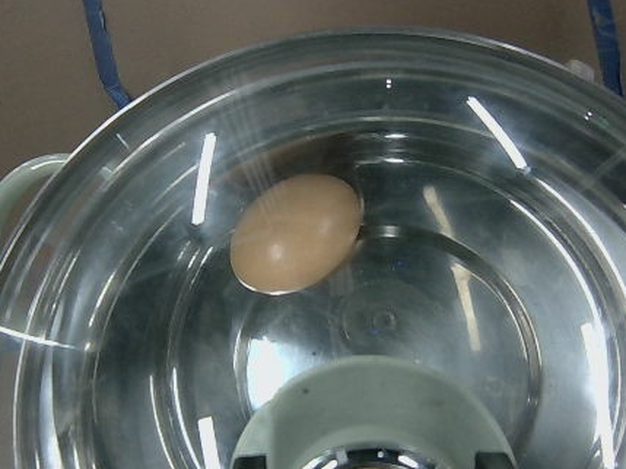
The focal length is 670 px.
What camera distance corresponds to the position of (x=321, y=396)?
16.1cm

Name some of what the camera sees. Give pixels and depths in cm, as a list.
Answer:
- lid [111,306]: 23.5 cm

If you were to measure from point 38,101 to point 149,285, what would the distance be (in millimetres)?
159

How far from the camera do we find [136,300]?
246mm

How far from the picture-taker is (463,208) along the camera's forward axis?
262 mm

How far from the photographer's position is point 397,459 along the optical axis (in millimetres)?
139

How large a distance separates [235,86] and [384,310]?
0.13 meters

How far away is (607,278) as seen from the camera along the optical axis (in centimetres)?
24.2

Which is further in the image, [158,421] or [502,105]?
[158,421]

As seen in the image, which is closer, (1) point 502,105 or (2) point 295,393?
(2) point 295,393

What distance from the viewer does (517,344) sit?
0.28 meters

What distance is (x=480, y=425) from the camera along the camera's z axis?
0.16 meters

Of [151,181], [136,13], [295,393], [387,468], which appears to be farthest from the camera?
[136,13]

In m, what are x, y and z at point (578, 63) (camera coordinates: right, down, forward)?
(0.124, -0.080, 0.313)

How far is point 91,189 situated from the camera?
206mm

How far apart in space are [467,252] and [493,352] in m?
0.05

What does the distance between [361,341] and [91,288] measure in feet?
0.40

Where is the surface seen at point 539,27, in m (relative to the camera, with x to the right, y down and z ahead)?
(0.107, -0.098, 0.318)
